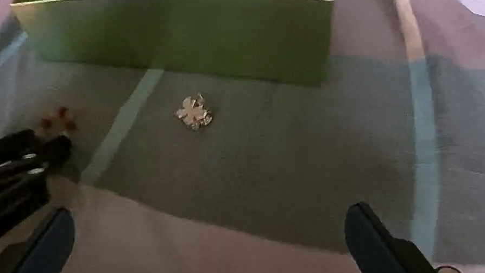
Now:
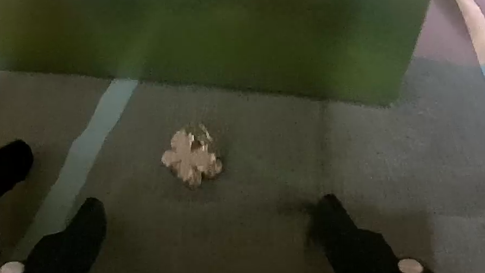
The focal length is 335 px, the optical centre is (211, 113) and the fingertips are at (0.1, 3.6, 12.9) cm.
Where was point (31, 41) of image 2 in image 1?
[87, 45]
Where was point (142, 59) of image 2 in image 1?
[165, 57]
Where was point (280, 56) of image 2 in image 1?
[247, 56]
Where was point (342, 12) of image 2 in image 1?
[284, 32]
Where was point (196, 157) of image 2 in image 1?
[195, 112]
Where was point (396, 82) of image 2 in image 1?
[322, 72]
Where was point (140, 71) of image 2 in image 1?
[165, 64]
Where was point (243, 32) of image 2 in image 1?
[225, 41]
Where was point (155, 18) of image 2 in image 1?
[173, 34]
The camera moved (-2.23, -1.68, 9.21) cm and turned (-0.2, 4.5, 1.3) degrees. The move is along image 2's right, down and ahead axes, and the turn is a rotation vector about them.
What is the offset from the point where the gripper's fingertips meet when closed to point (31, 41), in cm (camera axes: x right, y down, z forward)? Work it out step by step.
In image 1: (87, 45)
Lens distortion: too large to triangulate
Estimated depth ≈ 16.1 cm
Right of the camera ≈ -9.8 cm
Down from the camera ≈ -3.9 cm
From the fingertips = (right, down, depth) − fingertips = (-9.8, -3.9, 16.1) − (0.1, 3.6, 12.9) = (-9.9, -7.5, 3.2) cm
Between the fingers? no
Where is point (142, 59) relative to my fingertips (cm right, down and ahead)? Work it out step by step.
In image 1: (165, 57)
Lens distortion: small
Without the rotation = (165, 57) rotated by (0.2, -4.5, -1.3) degrees = (137, 56)
Shift in x = 137 − 142 = -5 px, too small to triangulate
Estimated depth ≈ 15.5 cm
Right of the camera = (x − centre x) × depth / focal length = (142 − 211) × 15.5 / 335 = -3.2 cm
Down from the camera = (y − centre y) × depth / focal length = (59 − 113) × 15.5 / 335 = -2.5 cm
From the fingertips = (right, down, depth) − fingertips = (-3.2, -2.5, 15.5) − (0.1, 3.6, 12.9) = (-3.3, -6.1, 2.6) cm
Between the fingers? no
